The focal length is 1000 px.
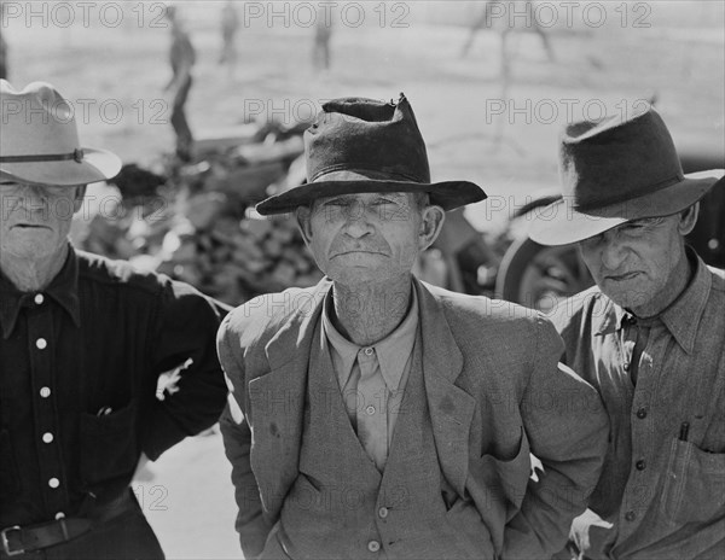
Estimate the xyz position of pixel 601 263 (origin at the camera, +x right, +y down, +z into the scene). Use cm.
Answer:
(57, -4, 240)

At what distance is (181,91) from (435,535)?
9.78 metres

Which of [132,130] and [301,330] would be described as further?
[132,130]

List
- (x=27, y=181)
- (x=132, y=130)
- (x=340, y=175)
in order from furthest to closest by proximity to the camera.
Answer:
(x=132, y=130) > (x=27, y=181) > (x=340, y=175)

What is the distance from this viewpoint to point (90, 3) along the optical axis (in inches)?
841

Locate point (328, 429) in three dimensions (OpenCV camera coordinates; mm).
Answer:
(-77, 333, 2225)

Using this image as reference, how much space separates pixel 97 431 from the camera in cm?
266

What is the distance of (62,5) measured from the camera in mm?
19594

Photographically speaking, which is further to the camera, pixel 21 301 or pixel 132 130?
pixel 132 130

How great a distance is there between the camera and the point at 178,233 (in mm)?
6879

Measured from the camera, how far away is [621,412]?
8.00 ft

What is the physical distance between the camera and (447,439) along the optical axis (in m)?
2.20

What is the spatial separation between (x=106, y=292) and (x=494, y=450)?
1156mm

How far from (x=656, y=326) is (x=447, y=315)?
526mm

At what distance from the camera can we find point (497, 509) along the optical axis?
2295 mm

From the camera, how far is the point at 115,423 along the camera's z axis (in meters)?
2.68

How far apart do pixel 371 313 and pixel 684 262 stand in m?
0.80

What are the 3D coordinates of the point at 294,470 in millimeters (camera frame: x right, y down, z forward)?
(-157, 438, 2297)

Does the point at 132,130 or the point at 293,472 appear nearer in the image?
the point at 293,472

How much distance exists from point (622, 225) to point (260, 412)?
0.96 meters

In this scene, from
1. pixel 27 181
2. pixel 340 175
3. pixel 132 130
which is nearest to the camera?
pixel 340 175

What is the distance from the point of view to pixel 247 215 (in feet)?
22.8

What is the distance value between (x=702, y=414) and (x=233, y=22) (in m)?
16.3
